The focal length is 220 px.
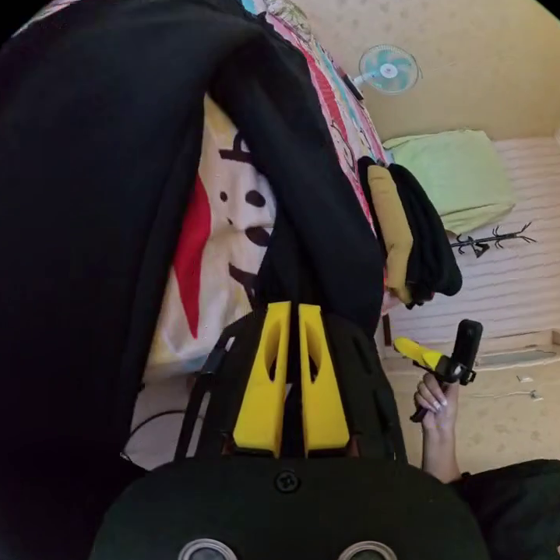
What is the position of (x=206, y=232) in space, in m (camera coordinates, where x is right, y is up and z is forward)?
(-0.047, 0.031, 0.137)

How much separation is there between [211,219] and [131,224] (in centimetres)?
5.5

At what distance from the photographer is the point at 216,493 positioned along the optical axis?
3.7 centimetres

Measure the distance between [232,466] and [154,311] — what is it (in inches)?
3.32

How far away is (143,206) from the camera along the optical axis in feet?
0.336

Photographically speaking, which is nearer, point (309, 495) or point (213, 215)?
point (309, 495)

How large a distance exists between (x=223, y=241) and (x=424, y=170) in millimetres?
2180

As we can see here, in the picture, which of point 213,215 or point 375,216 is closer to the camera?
point 213,215

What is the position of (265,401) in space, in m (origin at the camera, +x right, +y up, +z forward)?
(-0.006, -0.041, 0.068)

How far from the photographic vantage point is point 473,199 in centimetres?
140.2

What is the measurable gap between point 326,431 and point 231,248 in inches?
5.07

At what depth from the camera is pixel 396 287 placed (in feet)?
1.532

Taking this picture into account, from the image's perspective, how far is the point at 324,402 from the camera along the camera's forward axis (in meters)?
0.067

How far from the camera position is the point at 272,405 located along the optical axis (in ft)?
0.219

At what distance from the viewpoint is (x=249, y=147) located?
18.0cm

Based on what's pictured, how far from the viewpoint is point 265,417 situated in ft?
0.206

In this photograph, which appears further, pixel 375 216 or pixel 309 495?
pixel 375 216

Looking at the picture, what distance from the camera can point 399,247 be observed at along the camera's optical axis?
1.507 ft

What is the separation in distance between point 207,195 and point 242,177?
4.5 centimetres

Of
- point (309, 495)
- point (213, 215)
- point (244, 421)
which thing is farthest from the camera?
point (213, 215)

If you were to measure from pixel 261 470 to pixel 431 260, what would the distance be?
0.562 m

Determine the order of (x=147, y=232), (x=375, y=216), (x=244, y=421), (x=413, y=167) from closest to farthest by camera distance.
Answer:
1. (x=244, y=421)
2. (x=147, y=232)
3. (x=375, y=216)
4. (x=413, y=167)

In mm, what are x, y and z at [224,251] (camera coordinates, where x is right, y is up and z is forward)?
(-38, 20, 150)
